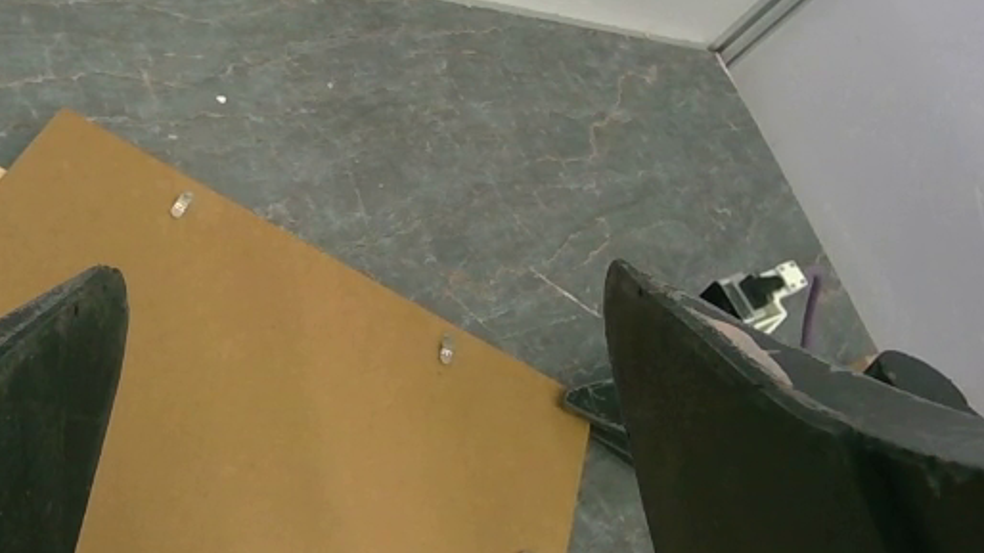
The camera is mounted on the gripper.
Give the distance from the end effector fingertips to the brown backing board at x=334, y=479. (Unit: centimeters) Number only.
35.7
